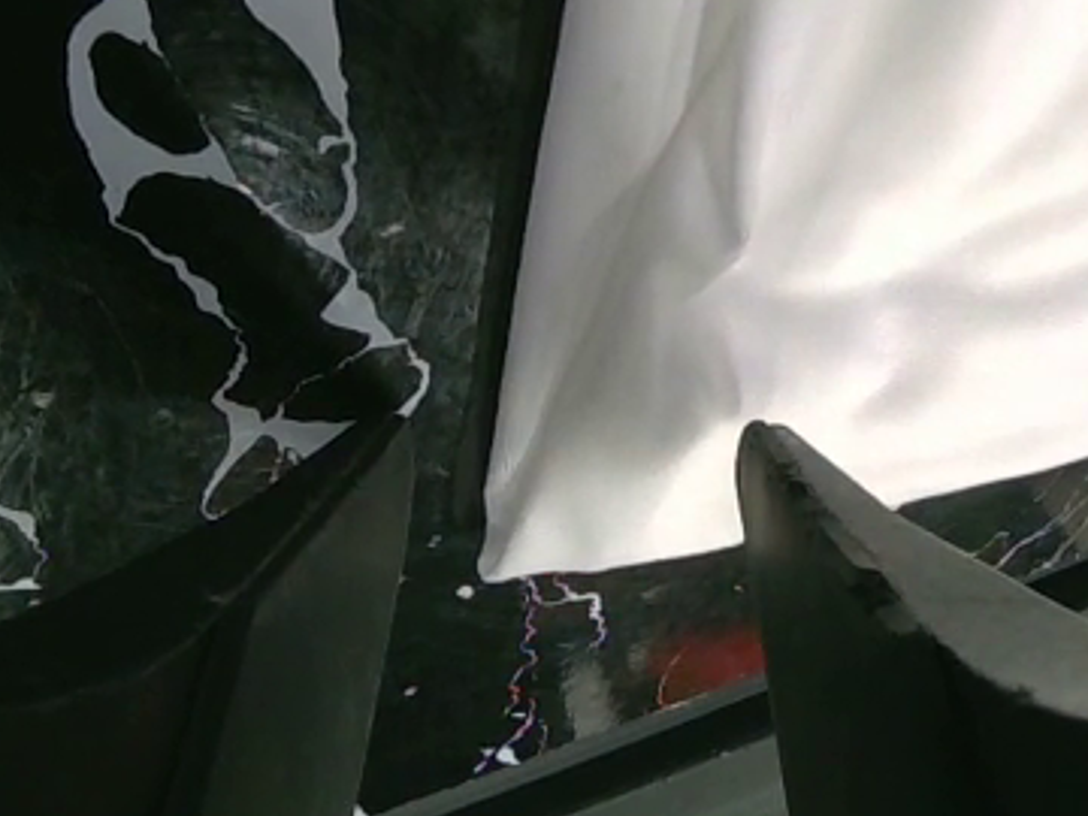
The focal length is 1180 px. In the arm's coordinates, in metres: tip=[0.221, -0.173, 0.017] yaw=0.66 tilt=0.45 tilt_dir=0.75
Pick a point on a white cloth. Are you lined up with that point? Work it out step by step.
White cloth: at (1053, 25)
Spot straight below the gripper: (555, 430)
Offset right in the image ≈ 0.057 m
Offset up in the image ≈ 0.049 m
Image right, in the arm's axes = (cos(yaw), sin(yaw)) = (cos(0.66), sin(0.66)) = (0.790, 0.613)
Image up, in the arm's axes = (-sin(yaw), cos(yaw)) = (-0.613, 0.790)
Move = offset right * image right + offset up * image up = 0.057 * (0.790, 0.613) + 0.049 * (-0.613, 0.790) = (0.015, 0.074) m
Goal = tip + move = (0.221, -0.173) + (0.015, 0.074) = (0.236, -0.099) m
Distance to move = sqrt(0.015^2 + 0.074^2) = 0.076 m
Lined up (within 0.02 m)? 0.076 >= 0.02, so no
